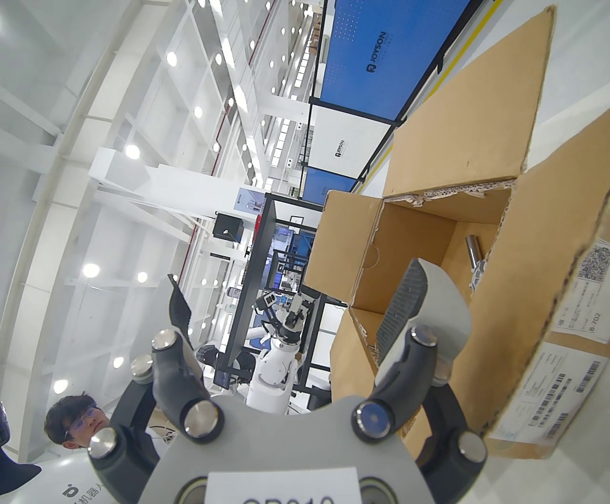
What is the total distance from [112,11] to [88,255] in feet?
11.405

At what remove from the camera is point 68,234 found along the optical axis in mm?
2727

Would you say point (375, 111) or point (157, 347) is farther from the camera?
point (375, 111)

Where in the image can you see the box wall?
(410,248)

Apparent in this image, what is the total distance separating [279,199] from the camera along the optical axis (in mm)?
1050

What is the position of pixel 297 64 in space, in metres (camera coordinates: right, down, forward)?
(0.052, -5.046, 6.061)

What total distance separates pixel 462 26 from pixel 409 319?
2.730 metres

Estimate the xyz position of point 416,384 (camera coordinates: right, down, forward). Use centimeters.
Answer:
(3.5, 3.9, 6.4)

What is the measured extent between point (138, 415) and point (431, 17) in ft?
8.968

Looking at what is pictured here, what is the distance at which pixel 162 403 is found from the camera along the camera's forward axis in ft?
0.205

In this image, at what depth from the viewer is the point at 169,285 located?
0.102 metres

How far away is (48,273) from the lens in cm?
266.9

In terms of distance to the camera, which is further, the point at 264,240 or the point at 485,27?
the point at 485,27

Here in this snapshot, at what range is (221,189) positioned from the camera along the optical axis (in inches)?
141.43

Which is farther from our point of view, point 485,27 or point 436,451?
point 485,27

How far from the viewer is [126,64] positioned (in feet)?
9.577

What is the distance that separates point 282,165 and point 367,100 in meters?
3.804

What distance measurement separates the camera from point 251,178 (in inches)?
255.30
